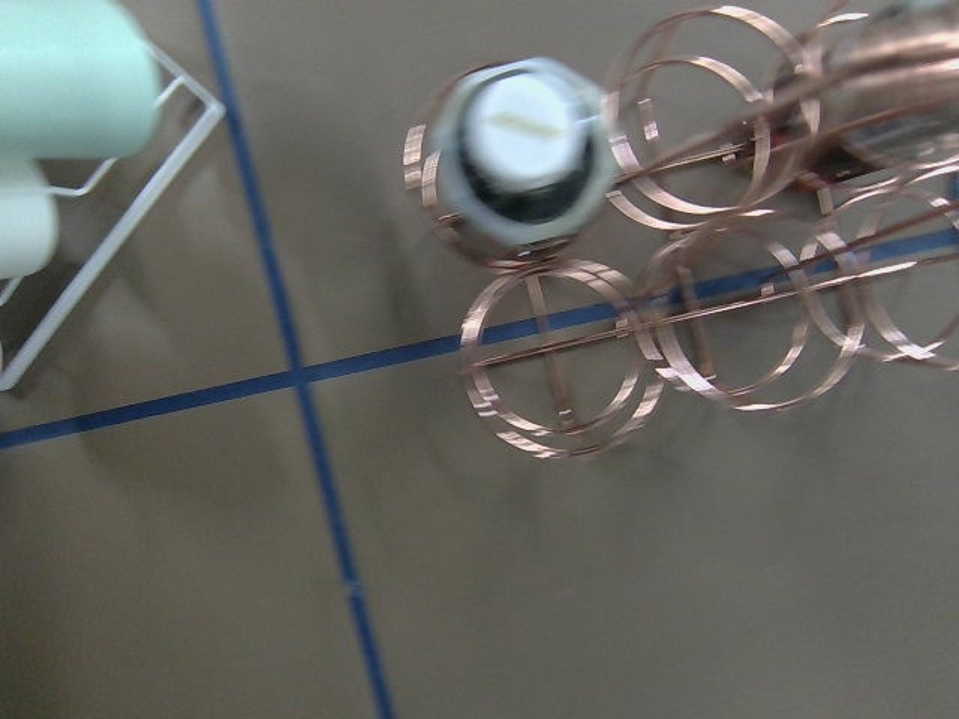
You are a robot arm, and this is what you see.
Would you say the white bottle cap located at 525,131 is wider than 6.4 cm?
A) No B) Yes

A

